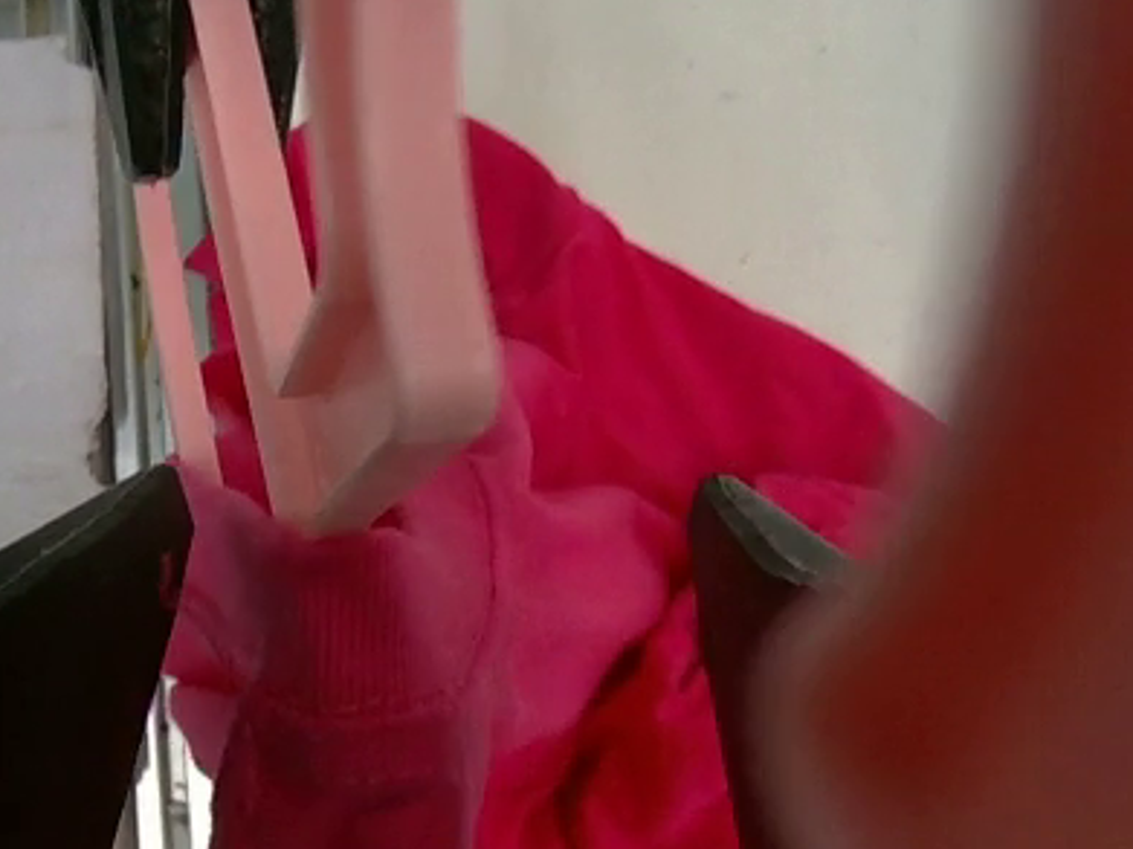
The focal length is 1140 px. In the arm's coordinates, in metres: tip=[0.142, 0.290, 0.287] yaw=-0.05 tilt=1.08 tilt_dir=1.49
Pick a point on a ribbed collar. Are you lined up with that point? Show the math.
Ribbed collar: pixel (398, 612)
Spot straight below the gripper: (436, 494)
Offset right in the picture ~ -0.004 m
Offset up in the picture ~ -0.015 m
Picture right, in the arm's axes = (cos(yaw), sin(yaw)) = (cos(-0.05), sin(-0.05)) = (0.999, -0.050)
Picture up, in the arm's axes = (-sin(yaw), cos(yaw)) = (0.050, 0.999)
Move = offset right * picture right + offset up * picture up = -0.004 * (0.999, -0.050) + (-0.015) * (0.050, 0.999) = (-0.005, -0.015) m
Goal = tip + move = (0.142, 0.290) + (-0.005, -0.015) = (0.137, 0.275) m
Distance to move = sqrt((-0.005)**2 + (-0.015)**2) = 0.016 m
Lined up (within 0.02 m)? 0.016 < 0.02, so yes
